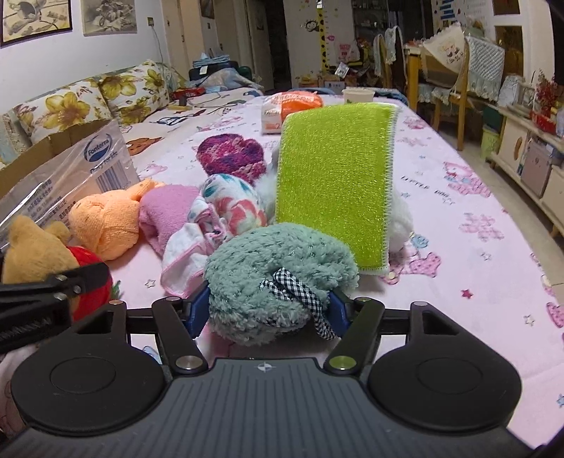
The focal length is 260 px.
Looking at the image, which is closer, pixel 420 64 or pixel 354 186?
pixel 354 186

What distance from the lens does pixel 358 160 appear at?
17.1 centimetres

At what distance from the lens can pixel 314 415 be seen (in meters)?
0.04

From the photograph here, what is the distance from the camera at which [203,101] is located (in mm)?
1506

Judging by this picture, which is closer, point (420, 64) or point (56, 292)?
point (56, 292)

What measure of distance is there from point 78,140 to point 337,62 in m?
4.10

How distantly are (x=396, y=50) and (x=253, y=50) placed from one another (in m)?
2.91

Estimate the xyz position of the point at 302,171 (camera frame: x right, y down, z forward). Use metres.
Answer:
(0.026, -0.039, 0.193)

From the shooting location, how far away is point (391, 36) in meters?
1.54

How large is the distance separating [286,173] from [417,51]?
2040mm

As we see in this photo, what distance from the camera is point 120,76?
1.16m

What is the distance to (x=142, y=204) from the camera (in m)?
0.24

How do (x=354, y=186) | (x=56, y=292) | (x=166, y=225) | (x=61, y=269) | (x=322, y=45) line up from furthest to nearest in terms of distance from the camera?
(x=322, y=45)
(x=166, y=225)
(x=354, y=186)
(x=61, y=269)
(x=56, y=292)

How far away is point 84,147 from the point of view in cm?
23.3

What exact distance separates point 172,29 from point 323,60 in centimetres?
230.6

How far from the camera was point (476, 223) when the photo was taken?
0.672 ft

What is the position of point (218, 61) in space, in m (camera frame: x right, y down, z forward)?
(-0.384, -1.272, 1.766)

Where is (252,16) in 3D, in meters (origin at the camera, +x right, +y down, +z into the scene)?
(-0.241, -3.442, 3.363)

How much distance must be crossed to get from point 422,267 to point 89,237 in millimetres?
293

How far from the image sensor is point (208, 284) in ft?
0.40

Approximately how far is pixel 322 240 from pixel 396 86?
2557 millimetres

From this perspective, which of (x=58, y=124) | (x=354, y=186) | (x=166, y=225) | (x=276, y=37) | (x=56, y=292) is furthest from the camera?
(x=276, y=37)

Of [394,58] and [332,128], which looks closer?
[332,128]
